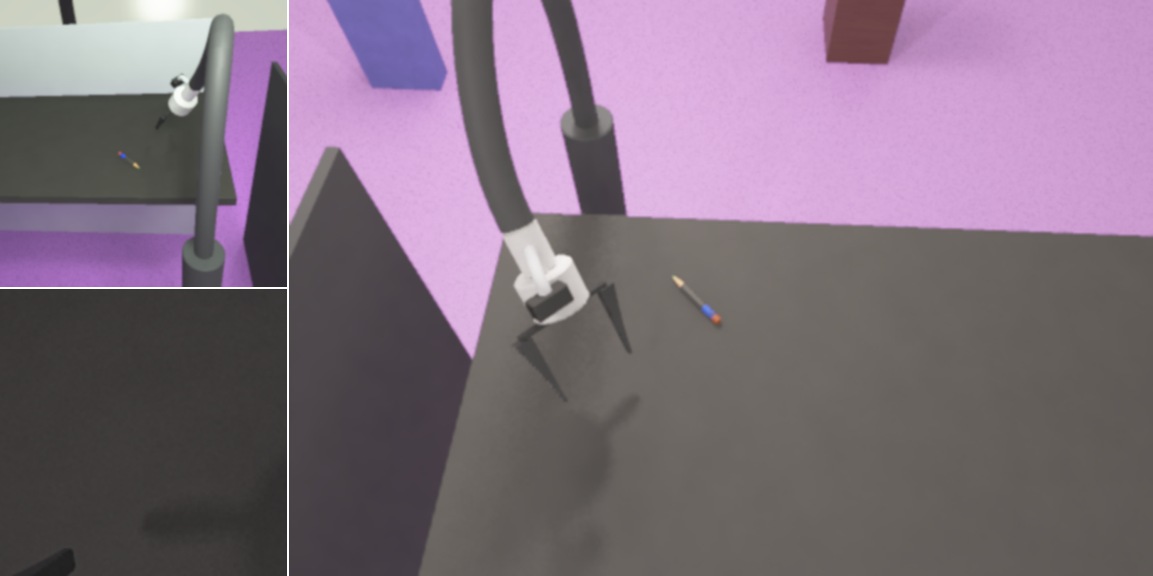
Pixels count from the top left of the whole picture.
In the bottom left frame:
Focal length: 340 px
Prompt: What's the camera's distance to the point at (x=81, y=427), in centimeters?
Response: Roughly 24.8 cm from the viewpoint.

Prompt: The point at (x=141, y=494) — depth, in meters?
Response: I'd say 0.208 m.

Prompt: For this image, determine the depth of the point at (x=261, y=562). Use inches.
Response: I'd estimate 6.7 in.

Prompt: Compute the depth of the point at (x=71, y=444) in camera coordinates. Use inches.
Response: It's roughly 9.5 in from the lens.

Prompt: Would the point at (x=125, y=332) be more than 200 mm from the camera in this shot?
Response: yes

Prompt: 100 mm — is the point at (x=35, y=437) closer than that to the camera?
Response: no

